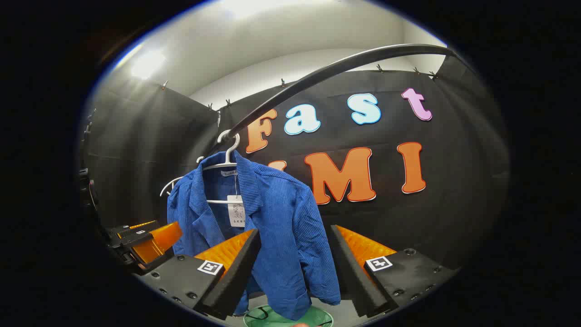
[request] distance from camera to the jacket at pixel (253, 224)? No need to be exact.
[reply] 11 inches.
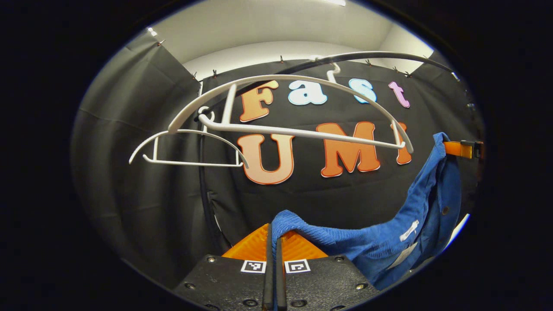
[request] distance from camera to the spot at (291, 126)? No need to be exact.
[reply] 27 inches.
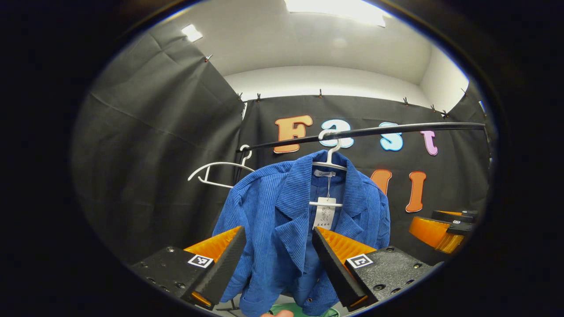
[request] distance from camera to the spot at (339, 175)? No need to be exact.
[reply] 12 inches.
